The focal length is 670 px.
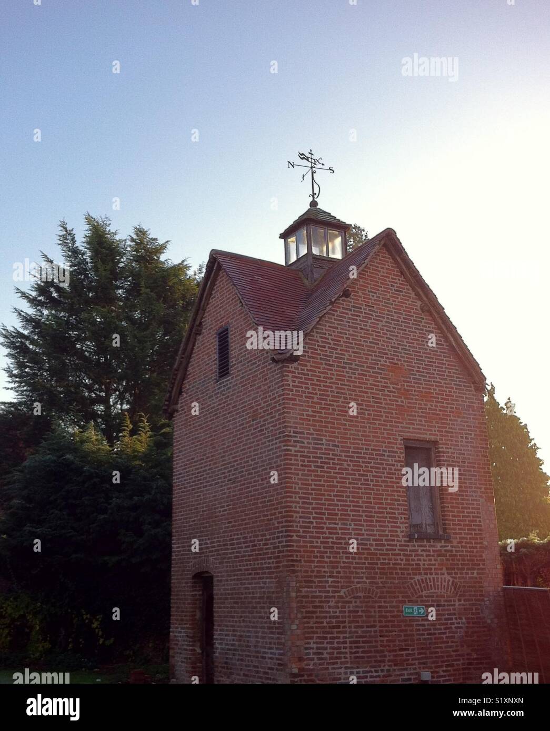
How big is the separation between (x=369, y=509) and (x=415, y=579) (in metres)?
1.58

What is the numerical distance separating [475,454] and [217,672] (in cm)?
692

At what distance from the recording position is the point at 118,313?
31438mm

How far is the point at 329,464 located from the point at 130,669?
10320mm

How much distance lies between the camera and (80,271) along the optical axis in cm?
3272

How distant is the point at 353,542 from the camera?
39.5ft

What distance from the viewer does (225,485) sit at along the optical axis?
45.2 feet

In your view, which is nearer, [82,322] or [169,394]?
[169,394]

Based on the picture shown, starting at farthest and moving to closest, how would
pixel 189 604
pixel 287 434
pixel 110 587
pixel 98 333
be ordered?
pixel 98 333 → pixel 110 587 → pixel 189 604 → pixel 287 434

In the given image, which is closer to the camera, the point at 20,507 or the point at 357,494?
the point at 357,494

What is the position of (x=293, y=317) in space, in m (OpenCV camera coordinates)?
(0.40, -1.02, 14.15)

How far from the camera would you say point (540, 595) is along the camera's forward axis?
1234 cm

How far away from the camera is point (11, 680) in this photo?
16.9 metres

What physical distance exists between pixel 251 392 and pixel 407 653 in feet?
18.4

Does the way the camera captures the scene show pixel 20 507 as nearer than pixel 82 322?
Yes

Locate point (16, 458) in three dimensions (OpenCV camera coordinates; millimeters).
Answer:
(-11537, 4171, 29781)

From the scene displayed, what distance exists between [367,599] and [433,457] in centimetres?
340

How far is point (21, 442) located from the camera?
3008 centimetres

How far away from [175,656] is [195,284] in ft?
73.6

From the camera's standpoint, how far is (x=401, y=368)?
545 inches

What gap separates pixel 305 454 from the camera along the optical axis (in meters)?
12.1

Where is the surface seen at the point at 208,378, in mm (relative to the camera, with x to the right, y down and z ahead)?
(-1523, 296, 15320)

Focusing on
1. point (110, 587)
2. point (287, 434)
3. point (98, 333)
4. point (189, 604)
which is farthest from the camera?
point (98, 333)
